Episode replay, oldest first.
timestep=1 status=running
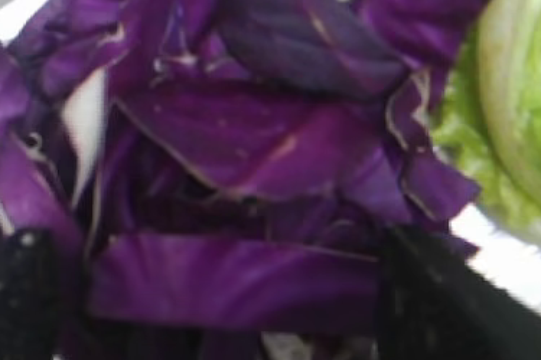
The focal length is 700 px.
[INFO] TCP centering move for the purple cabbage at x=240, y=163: Right 0.1 inches; up 0.7 inches
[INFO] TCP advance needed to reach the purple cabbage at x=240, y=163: 0.3 inches
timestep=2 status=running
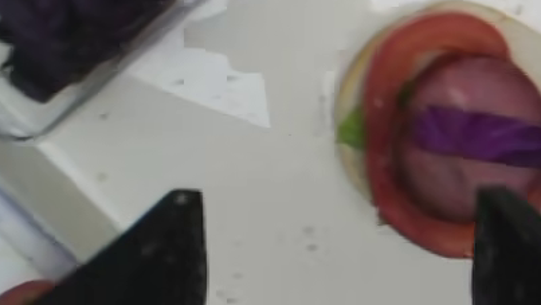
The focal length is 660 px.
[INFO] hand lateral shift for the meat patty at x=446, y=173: Right 1.5 inches
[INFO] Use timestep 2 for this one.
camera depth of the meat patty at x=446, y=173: 9.1 inches
